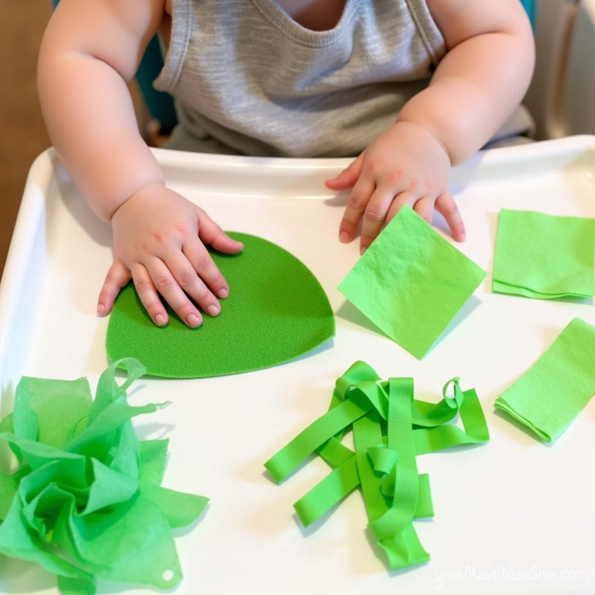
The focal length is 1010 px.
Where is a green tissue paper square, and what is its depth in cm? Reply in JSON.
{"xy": [411, 282], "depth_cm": 71.5}
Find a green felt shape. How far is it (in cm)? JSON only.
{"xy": [242, 325], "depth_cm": 70.3}
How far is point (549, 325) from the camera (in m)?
0.701
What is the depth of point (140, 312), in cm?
71.5
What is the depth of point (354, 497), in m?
0.622
